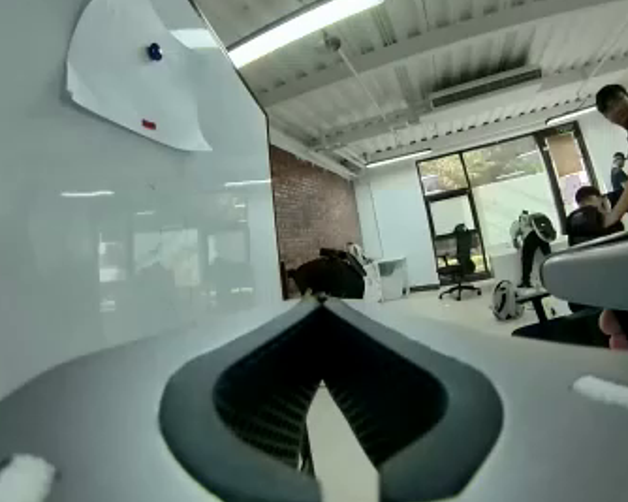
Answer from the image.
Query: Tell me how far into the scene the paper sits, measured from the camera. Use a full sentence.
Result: Looking through the camera, the paper is about 1.0 feet away.
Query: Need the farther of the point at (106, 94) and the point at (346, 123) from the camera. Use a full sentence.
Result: Given the point at (106, 94) and the point at (346, 123), the farther one from the lens is the point at (346, 123).
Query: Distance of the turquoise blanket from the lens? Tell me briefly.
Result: I don't see a turquoise blanket.
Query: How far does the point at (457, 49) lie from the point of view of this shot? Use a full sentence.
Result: The point at (457, 49) lies at roughly 7.2 feet from the camera.
